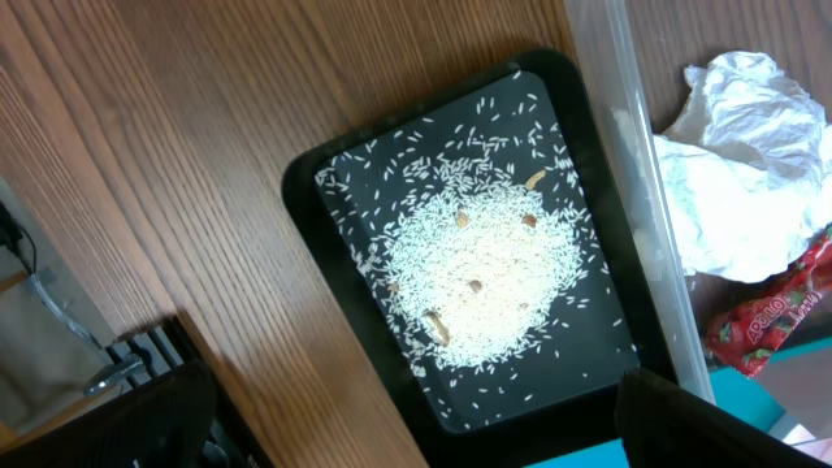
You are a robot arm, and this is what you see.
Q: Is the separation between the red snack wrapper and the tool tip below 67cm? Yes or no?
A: yes
